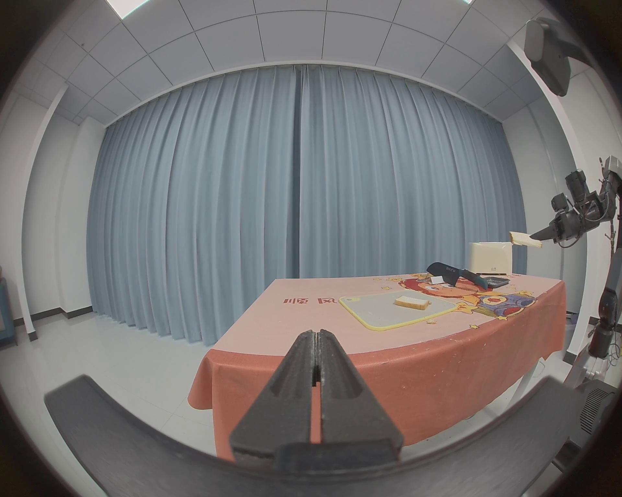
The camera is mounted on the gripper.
camera-to-spot at (363,308) distance (feet): 1.2
sensor-to-spot at (330,235) distance (feet): 4.1
depth of the spot at (395,264) (feet): 4.2
depth of the spot at (367,273) (feet): 4.2
proximity winner the spot at (433,357) vs the spot at (272,114): spot at (433,357)
